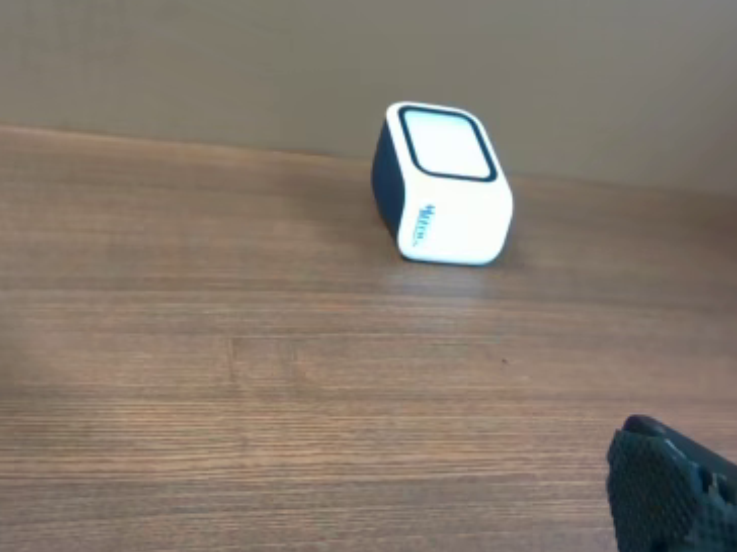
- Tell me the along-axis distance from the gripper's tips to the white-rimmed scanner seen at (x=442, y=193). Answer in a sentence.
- Moving straight along its axis, the tool tip reaches the level of the white-rimmed scanner seen at (x=442, y=193) after 14.8 inches.
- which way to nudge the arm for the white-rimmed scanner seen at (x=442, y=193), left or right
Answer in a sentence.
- To center on the white-rimmed scanner seen at (x=442, y=193), the arm must translate right.
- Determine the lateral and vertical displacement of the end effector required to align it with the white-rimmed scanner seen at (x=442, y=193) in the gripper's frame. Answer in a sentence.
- In the end effector's frame, pointing the fingers straight at the white-rimmed scanner seen at (x=442, y=193) calls for a shift of 4.8 inches to the right and 4.8 inches down.
